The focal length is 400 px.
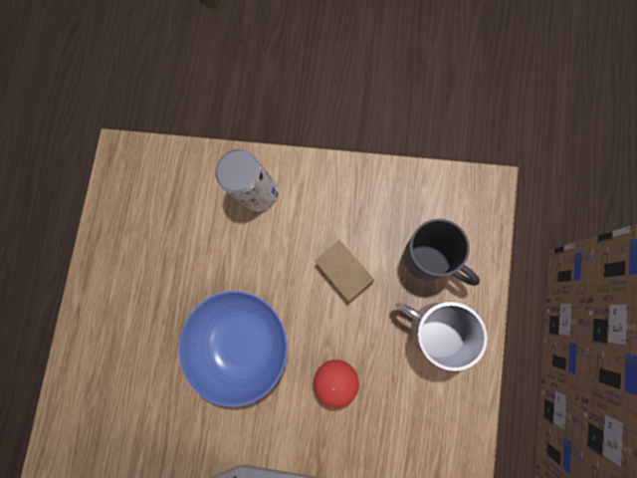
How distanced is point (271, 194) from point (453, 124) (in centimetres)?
102.8

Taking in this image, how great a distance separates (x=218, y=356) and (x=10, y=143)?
1620 mm

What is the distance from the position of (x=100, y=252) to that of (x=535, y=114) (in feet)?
4.661

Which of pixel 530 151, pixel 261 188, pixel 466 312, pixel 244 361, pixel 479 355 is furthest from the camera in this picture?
pixel 530 151

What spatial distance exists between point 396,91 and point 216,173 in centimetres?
110.8

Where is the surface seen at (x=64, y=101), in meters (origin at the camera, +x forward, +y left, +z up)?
(1.667, 1.055, 0.572)

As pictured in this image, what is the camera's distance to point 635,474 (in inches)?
31.51

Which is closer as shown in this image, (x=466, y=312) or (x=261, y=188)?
(x=466, y=312)

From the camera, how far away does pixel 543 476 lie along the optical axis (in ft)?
3.857

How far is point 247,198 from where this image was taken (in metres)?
0.599

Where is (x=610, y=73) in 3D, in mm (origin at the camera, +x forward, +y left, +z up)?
(1397, -1016, 576)

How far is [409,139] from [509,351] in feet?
2.592

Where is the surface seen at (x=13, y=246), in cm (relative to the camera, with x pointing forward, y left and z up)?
(159.1, 120.8, -3.0)

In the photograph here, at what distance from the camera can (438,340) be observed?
2.008ft

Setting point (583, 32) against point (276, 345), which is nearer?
point (276, 345)

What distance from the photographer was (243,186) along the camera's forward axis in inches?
22.26

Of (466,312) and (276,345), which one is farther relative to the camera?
(276,345)

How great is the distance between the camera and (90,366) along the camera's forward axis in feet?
2.233

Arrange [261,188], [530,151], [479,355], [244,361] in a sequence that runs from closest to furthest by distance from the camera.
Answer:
[479,355] → [261,188] → [244,361] → [530,151]

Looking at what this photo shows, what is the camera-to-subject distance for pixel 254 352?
645 millimetres

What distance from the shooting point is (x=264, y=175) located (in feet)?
1.945

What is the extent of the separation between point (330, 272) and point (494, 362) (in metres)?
0.278

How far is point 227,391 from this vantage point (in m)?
0.617
